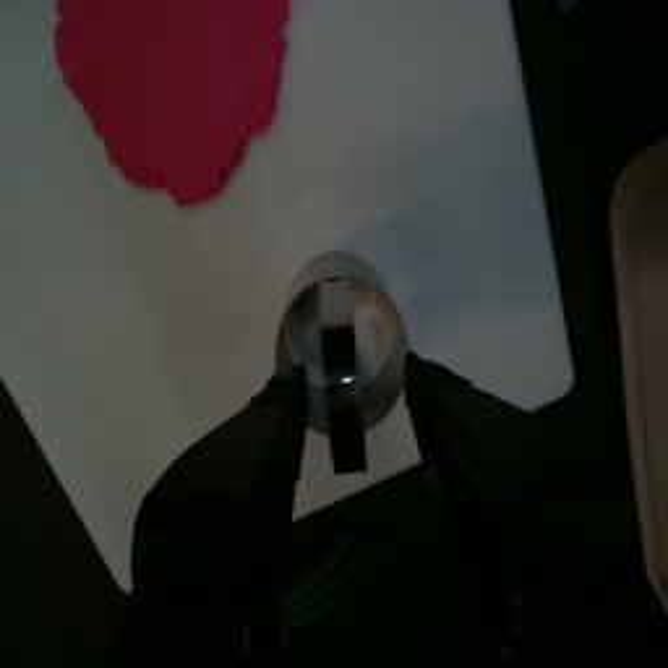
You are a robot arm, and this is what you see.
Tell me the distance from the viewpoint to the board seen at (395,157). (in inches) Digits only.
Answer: 7.1
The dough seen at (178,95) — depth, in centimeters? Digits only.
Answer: 17.1
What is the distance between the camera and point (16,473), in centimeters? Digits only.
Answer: 21.6
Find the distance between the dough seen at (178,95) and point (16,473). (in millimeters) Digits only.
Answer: 174
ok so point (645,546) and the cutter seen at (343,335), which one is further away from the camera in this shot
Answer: point (645,546)
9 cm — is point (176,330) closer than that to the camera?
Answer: no
